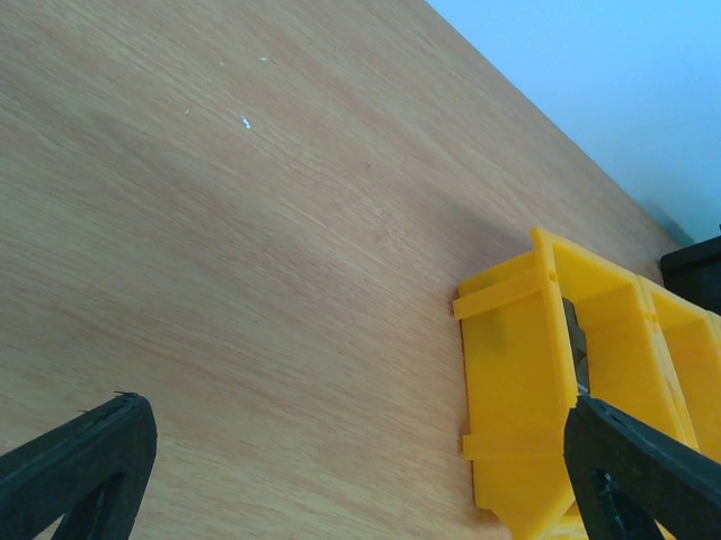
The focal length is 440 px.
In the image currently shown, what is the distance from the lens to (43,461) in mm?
64

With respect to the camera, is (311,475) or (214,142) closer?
(311,475)

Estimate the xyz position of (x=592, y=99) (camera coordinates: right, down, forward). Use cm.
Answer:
(27.8, -19.8, 51.7)

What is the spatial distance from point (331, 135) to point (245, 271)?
0.421 ft

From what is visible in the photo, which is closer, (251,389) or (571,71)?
(251,389)

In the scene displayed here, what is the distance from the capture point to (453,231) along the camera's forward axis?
34.5 cm

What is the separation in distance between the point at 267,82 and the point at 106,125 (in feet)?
0.366

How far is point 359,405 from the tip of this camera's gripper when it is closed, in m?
0.149

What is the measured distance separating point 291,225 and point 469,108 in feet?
0.878

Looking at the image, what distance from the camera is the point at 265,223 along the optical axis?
0.816 feet

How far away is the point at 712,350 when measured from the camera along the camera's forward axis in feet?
1.190

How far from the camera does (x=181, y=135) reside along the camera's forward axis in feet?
0.783

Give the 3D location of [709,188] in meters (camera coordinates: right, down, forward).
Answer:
(0.462, -0.103, 0.573)

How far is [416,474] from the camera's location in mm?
242

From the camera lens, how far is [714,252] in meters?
0.520

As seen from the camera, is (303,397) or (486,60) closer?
(303,397)

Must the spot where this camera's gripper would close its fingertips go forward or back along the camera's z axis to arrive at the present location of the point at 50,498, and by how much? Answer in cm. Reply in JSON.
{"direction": "back", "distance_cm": 3.0}

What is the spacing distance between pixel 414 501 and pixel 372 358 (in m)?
0.079

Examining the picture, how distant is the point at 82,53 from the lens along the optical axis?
224 mm

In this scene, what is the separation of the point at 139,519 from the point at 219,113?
0.209 meters

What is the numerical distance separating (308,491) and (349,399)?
50 mm

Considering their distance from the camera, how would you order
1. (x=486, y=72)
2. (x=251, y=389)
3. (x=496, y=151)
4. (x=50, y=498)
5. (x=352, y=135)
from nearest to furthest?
(x=50, y=498), (x=251, y=389), (x=352, y=135), (x=496, y=151), (x=486, y=72)

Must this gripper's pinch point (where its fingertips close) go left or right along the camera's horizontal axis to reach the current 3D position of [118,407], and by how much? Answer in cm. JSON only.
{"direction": "left", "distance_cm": 4.6}

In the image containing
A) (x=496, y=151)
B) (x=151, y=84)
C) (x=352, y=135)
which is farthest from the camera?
(x=496, y=151)

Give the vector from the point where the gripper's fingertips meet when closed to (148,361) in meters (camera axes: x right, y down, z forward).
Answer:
(-0.090, 0.007, 0.092)

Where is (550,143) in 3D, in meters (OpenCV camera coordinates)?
(0.228, -0.146, 0.518)

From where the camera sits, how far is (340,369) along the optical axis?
240mm
